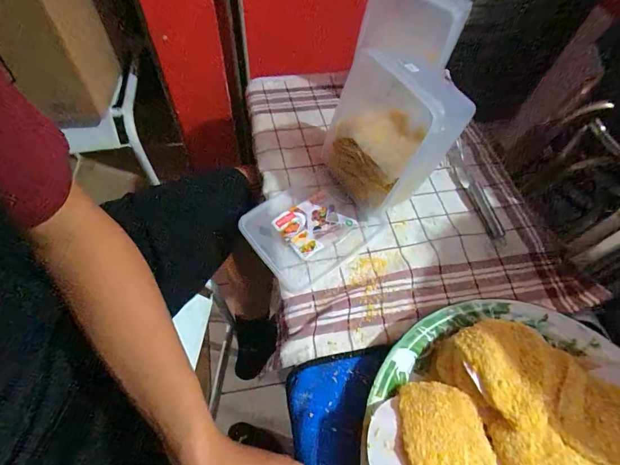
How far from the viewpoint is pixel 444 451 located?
31.6 centimetres

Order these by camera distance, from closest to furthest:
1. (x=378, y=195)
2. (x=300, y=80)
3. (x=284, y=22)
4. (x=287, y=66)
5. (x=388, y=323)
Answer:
(x=388, y=323) < (x=378, y=195) < (x=284, y=22) < (x=300, y=80) < (x=287, y=66)

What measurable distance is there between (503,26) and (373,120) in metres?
0.30

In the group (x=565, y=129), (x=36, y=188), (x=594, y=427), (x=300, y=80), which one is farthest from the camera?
(x=300, y=80)

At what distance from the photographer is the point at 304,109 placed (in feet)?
2.23

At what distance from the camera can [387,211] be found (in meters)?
0.53

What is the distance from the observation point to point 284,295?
47.2 cm

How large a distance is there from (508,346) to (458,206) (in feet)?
0.84

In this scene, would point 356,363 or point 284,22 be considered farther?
point 284,22

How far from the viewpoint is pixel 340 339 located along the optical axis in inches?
17.31

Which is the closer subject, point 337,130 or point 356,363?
point 356,363

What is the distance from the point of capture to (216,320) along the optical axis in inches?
36.58

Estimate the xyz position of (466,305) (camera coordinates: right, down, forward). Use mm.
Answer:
(205, 96, 433)

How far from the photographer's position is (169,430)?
26.5 centimetres

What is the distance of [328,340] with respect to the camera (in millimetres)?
438

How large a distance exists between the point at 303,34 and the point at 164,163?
42.7 centimetres

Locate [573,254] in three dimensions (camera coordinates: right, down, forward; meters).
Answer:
(0.393, 0.033, 0.494)

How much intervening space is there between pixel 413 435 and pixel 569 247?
15.08 inches

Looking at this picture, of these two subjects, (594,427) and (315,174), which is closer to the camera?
(594,427)

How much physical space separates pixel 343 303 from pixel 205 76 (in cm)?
66.8

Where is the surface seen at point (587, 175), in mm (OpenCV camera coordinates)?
(485, -100, 579)

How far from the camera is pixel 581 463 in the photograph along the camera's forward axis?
0.31m

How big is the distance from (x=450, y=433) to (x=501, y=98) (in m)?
0.76
